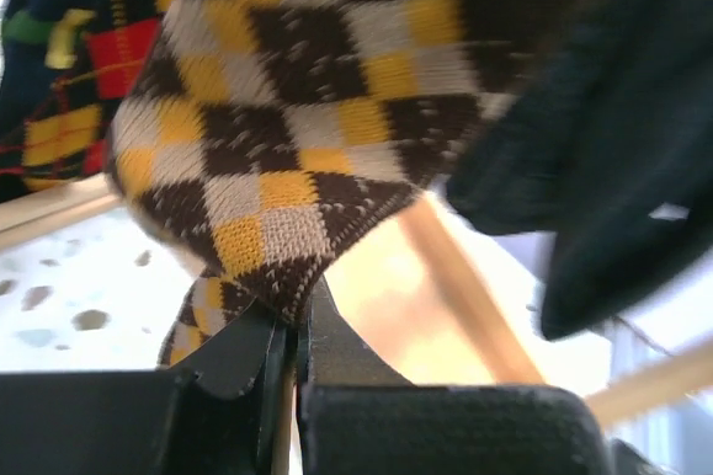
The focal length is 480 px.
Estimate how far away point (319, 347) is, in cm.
8.6
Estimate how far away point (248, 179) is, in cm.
10.6
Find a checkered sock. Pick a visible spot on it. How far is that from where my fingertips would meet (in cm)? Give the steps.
Where the fingertips would meet: pixel (300, 281), depth ≈ 14.8 cm
Checkered sock: pixel (323, 71), depth ≈ 10.3 cm
Forward = object depth - fingertip depth = 10.3 - 14.8 = -4.5 cm
Right of the fingertips ≈ 0.7 cm
Down from the fingertips ≈ -5.2 cm
Straight-line distance = sqrt(forward^2 + right^2 + down^2) = sqrt((-4.5)^2 + 0.7^2 + (-5.2)^2) = 6.9 cm
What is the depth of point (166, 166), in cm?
11.4
